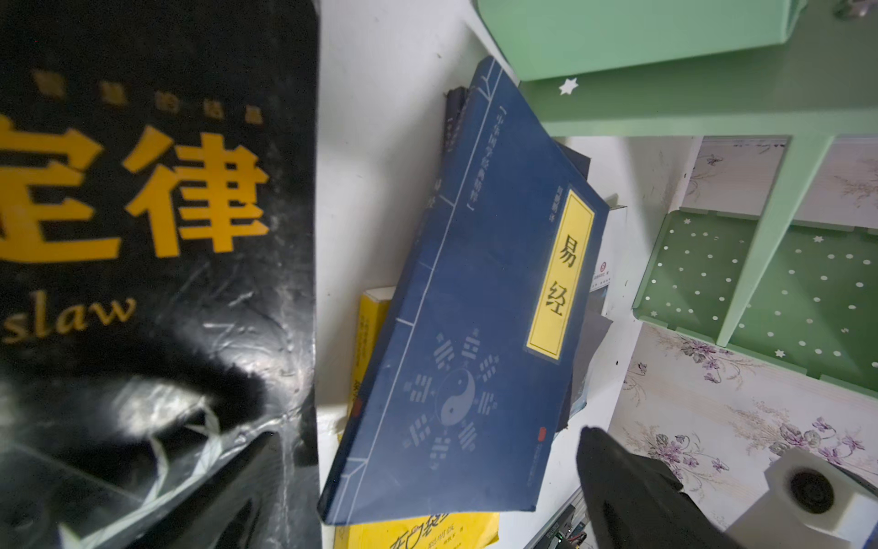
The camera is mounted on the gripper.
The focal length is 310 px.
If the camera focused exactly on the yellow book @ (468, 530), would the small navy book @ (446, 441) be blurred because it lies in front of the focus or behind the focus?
In front of the focus.
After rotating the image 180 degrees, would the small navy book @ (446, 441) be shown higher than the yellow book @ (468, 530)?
No.
